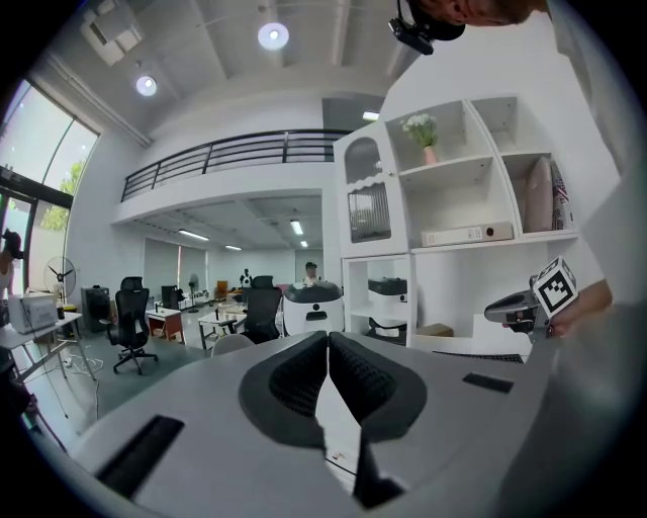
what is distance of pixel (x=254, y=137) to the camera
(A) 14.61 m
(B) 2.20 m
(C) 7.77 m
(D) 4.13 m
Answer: (B) 2.20 m
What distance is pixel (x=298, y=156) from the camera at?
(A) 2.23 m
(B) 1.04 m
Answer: (A) 2.23 m
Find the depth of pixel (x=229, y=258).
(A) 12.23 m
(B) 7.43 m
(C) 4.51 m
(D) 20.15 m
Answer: (C) 4.51 m
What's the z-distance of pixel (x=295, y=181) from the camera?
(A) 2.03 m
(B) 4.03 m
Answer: (A) 2.03 m
